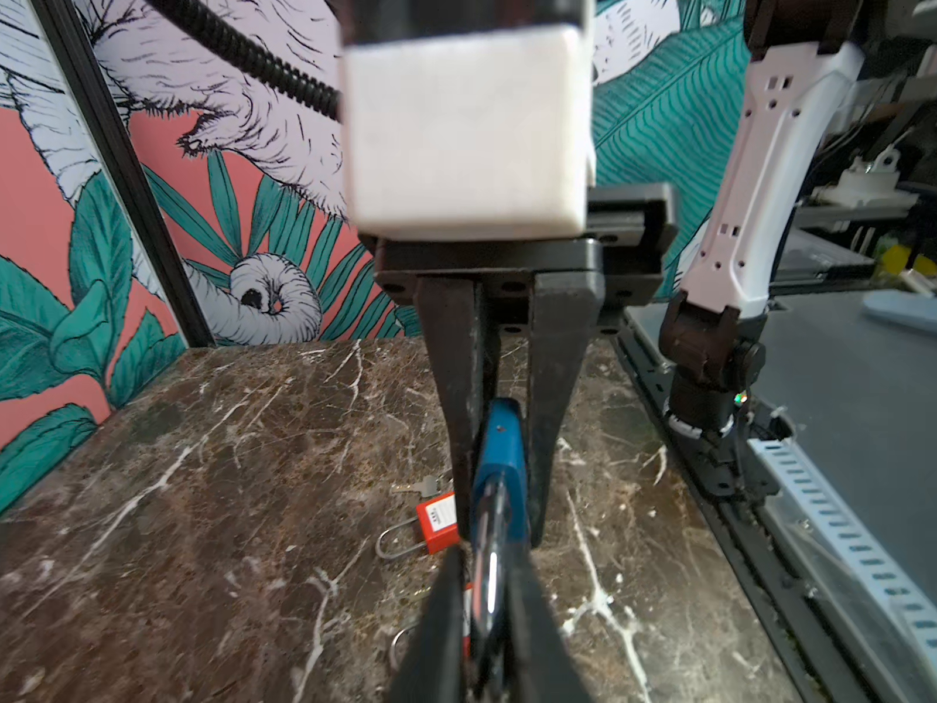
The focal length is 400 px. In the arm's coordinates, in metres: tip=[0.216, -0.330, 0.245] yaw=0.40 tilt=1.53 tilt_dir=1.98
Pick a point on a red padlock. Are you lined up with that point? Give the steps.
Red padlock: at (437, 522)
Going straight down, the gripper lands at: (478, 567)
Error right in the picture ≈ -0.053 m
Error up in the picture ≈ 0.178 m
Picture right, in the arm's axes = (cos(yaw), sin(yaw)) = (cos(0.40), sin(0.40)) = (0.921, 0.389)
Picture up, in the arm's axes = (-sin(yaw), cos(yaw)) = (-0.389, 0.921)
Move = error right × picture right + error up × picture up = -0.053 × (0.921, 0.389) + 0.178 × (-0.389, 0.921) = (-0.118, 0.143) m
Target = tip + move = (0.216, -0.330) + (-0.118, 0.143) = (0.098, -0.187) m
Length of the move = √((-0.118)² + 0.143²) = 0.185 m
Lined up (within 0.02 m)? 0.185 ≥ 0.02, so no
